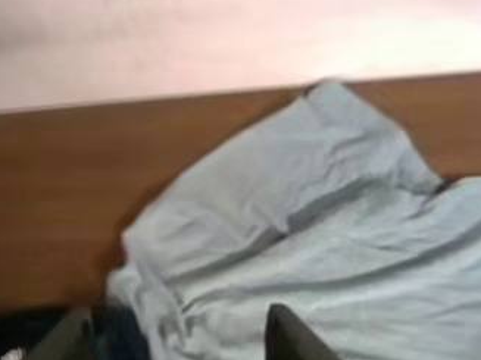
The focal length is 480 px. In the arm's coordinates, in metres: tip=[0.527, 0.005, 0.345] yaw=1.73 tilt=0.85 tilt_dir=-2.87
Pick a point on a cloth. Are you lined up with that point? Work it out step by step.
Cloth: pixel (468, 284)
Going straight down, the gripper lands at: (233, 347)
Offset right in the image ≈ 0.206 m
Offset up in the image ≈ 0.051 m
Image right, in the arm's axes = (cos(yaw), sin(yaw)) = (cos(1.73), sin(1.73)) = (-0.159, 0.987)
Image up, in the arm's axes = (-sin(yaw), cos(yaw)) = (-0.987, -0.159)
Move = offset right * image right + offset up * image up = 0.206 * (-0.159, 0.987) + 0.051 * (-0.987, -0.159) = (-0.083, 0.195) m
Goal = tip + move = (0.527, 0.005) + (-0.083, 0.195) = (0.444, 0.200) m
Length of the move = sqrt((-0.083)^2 + 0.195^2) = 0.212 m
Lined up (within 0.02 m)? 0.212 >= 0.02, so no
